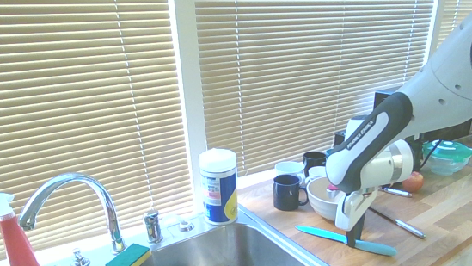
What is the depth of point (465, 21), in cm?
43.9
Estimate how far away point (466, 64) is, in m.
0.441
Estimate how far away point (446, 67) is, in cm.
46.5
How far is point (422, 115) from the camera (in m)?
0.515
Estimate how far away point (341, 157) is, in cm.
66.4
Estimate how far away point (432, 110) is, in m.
0.504
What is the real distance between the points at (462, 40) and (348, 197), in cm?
41.7
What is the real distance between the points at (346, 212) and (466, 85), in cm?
38.6
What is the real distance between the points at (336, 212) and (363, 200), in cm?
9.8
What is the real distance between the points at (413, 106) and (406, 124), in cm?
2.9
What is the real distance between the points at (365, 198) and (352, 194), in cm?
7.2
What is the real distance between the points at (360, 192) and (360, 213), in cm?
6.7
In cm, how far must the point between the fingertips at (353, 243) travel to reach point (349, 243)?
3.6
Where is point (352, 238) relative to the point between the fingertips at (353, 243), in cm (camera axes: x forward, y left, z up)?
-4.4, 2.0, 2.2
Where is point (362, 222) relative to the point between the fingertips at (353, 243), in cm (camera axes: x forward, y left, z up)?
-1.6, -1.7, 5.8
